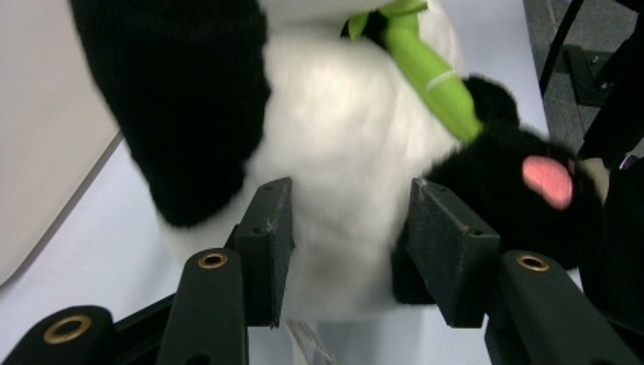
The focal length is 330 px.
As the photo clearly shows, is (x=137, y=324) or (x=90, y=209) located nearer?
(x=137, y=324)

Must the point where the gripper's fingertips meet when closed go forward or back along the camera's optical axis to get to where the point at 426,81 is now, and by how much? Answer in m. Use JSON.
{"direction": "forward", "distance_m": 0.020}

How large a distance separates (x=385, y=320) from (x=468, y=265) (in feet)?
0.436

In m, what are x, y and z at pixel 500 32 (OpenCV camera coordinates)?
(0.167, -0.140, 0.307)

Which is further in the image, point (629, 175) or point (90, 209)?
point (629, 175)

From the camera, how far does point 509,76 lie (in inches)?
10.92

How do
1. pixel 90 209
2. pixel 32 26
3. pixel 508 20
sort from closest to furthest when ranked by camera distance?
pixel 32 26
pixel 90 209
pixel 508 20

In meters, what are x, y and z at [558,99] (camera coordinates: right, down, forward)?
(0.837, -0.295, 1.160)

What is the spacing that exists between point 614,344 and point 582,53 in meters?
1.625

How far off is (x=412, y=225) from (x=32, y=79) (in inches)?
8.54

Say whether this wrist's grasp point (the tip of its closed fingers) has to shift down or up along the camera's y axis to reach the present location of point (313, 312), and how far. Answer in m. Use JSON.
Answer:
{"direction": "down", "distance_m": 0.036}

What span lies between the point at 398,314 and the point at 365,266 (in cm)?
10.2

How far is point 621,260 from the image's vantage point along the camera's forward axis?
28.1 centimetres

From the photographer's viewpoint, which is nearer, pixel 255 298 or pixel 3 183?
pixel 255 298

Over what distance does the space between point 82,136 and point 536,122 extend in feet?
1.075

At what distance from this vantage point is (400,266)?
0.331 feet

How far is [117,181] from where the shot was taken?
23.7 cm

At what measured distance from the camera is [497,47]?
29.6cm

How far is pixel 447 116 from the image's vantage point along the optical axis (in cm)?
12.5

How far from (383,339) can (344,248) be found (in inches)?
4.20

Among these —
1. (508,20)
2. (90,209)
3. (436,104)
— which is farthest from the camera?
(508,20)

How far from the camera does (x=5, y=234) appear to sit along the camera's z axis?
0.186 meters

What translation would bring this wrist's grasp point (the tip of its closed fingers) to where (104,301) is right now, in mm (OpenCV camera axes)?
(-139, 63, 80)

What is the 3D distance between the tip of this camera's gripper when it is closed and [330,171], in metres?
0.024

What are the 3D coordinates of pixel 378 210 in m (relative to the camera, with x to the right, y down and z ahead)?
(0.017, 0.008, 0.097)

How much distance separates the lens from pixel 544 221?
81 mm

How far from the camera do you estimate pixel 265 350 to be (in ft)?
0.583
